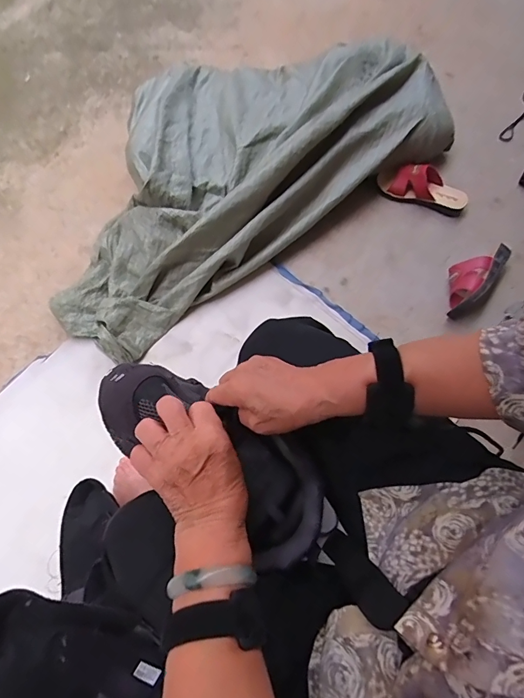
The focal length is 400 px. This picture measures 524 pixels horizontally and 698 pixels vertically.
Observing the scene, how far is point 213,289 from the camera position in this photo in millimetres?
952

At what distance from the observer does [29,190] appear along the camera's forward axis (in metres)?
1.138

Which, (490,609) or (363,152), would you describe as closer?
(490,609)

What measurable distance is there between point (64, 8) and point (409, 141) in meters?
1.390

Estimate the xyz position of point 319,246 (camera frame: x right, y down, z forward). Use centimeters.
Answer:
(14.7, -26.2, 102.5)

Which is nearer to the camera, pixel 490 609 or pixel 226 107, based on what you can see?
pixel 490 609

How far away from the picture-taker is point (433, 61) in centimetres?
131.0

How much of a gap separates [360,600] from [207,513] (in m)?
0.142

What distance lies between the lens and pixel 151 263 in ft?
2.959

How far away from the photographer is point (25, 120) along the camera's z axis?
123.2 centimetres

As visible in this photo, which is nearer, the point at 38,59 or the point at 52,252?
the point at 52,252

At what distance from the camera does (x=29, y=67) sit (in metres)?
1.297

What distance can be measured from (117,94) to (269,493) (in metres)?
1.369

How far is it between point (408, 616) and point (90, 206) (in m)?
1.153

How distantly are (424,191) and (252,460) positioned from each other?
3.059 ft

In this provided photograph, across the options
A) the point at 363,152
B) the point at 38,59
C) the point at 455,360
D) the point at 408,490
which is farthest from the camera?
the point at 38,59

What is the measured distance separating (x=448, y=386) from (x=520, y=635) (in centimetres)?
15.4

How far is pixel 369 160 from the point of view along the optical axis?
3.336 ft

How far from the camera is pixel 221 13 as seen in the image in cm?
141.8

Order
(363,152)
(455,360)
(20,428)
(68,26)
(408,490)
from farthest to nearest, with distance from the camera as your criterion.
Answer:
(68,26)
(363,152)
(20,428)
(408,490)
(455,360)

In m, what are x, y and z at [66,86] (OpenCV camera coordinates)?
(-0.644, -0.867, 1.326)

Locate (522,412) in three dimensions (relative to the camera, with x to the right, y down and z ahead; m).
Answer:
(0.186, 0.046, 0.287)

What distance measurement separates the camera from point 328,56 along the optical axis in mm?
1077
